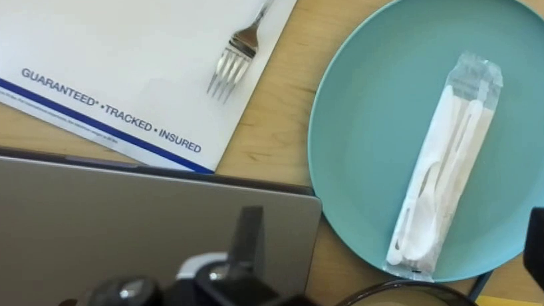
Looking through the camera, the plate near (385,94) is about 43cm away.
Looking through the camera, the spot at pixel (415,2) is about 41cm away.
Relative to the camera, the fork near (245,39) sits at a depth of 40cm.
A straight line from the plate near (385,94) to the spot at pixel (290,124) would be 9cm long.
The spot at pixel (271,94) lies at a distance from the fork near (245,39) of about 5cm.
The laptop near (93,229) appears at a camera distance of 38cm.
